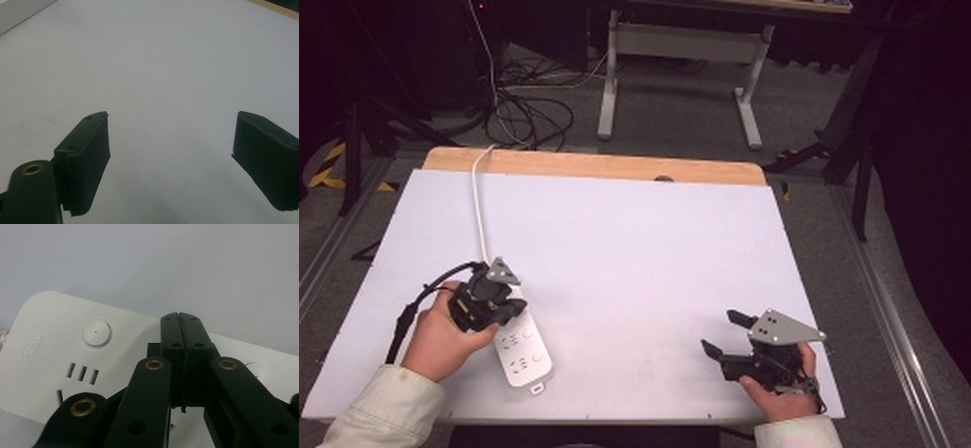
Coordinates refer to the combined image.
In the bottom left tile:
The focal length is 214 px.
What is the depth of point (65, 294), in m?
0.12
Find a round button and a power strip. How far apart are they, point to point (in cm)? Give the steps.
Round button: at (96, 331), depth ≈ 11.2 cm
Power strip: at (47, 366), depth ≈ 11.0 cm
Difference in the image plane ≈ 3.1 cm
Depth difference = 11.2 − 11.0 = 0.2 cm
Total distance = √(difference in the image plane² + depth difference²) = √(3.1² + 0.2²) = 3.1 cm
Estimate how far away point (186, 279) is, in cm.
15.6
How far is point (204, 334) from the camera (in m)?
0.09
